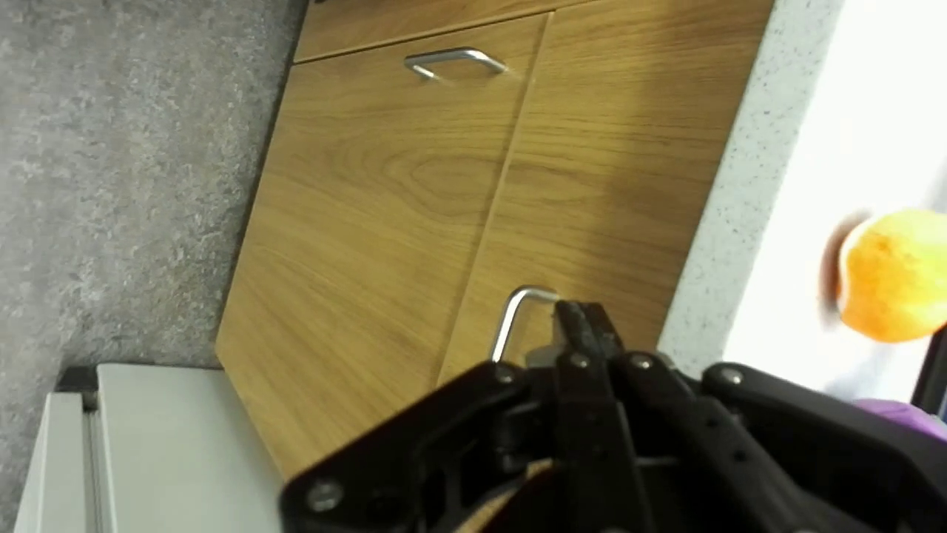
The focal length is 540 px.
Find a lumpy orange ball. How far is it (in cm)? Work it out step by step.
Location: (892, 257)
Edge pixels: (892, 213), (892, 342)
Apparent size = 342 − 213 = 129 px
Actual size ≈ 5.2 cm
Depth = focal length × actual size / apparent size = 540 × 5.2 / 129 = 21.8 cm
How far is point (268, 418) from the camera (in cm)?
59.4
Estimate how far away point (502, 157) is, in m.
0.362
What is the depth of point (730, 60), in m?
0.245
